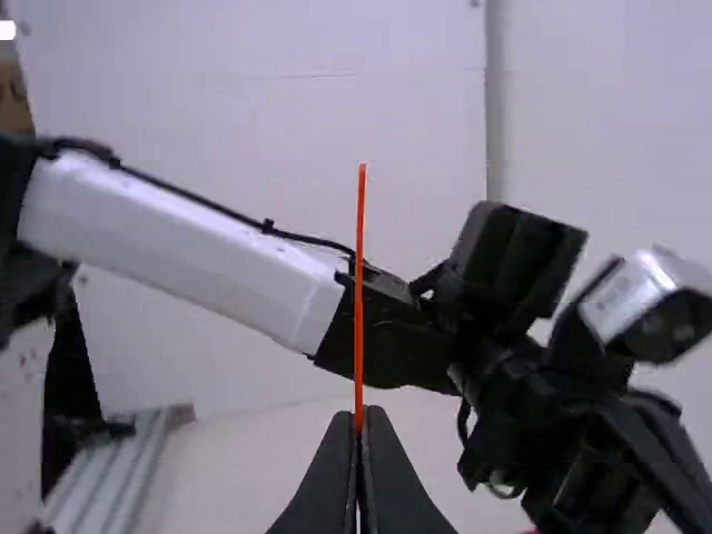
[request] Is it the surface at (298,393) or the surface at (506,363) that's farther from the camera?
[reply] surface at (298,393)
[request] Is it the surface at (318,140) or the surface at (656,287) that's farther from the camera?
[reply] surface at (318,140)
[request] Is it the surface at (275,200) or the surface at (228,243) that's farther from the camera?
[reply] surface at (275,200)
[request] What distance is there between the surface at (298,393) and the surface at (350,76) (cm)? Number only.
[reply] 59.5
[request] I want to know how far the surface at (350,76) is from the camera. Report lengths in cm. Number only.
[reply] 75.6
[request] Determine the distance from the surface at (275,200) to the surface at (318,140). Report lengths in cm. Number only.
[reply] 13.1
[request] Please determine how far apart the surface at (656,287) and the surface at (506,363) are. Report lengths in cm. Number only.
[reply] 6.9
